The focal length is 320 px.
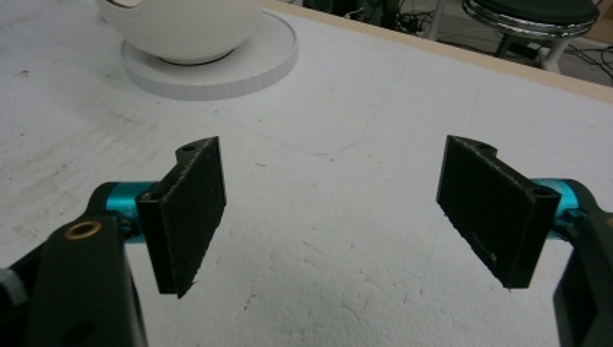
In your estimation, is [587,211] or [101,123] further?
[101,123]

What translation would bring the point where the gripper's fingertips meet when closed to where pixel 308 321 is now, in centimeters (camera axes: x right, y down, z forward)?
(-0.8, 6.3, 3.4)

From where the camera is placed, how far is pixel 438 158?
8.78 inches

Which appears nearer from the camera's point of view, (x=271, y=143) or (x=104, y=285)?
(x=104, y=285)

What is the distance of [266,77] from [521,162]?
209 millimetres

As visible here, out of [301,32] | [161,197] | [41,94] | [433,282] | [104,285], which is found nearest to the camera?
[104,285]

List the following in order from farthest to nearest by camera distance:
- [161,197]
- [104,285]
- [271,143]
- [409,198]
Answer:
[271,143] > [409,198] > [161,197] > [104,285]

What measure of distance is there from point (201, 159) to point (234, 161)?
0.121m

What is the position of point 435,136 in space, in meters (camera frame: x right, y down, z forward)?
(0.099, -0.028, 0.239)

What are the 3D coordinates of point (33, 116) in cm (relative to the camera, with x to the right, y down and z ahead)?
(-21.1, -4.4, 24.2)

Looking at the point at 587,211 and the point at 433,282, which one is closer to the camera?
the point at 587,211

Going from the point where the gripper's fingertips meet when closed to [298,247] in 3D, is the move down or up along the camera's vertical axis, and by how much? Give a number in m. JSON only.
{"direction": "down", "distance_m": 0.035}

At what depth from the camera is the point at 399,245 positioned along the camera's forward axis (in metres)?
0.175

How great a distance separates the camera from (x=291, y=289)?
15.7cm

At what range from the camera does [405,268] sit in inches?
6.55

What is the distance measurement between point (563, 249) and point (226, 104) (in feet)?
0.811

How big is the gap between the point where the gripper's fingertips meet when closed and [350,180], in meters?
0.097

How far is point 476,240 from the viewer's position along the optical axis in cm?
9.3

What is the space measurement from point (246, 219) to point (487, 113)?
0.216 m

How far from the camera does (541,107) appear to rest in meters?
0.268

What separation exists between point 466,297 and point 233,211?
13.3 centimetres

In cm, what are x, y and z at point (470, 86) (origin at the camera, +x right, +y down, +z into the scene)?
(15.2, -8.0, 28.8)

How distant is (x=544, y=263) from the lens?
170mm

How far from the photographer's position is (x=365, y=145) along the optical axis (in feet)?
0.755

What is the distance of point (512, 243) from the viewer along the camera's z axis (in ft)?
0.261

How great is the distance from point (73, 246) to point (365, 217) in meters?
0.150

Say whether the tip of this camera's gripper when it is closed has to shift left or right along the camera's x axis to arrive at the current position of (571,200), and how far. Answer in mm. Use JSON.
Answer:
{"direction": "right", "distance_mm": 59}
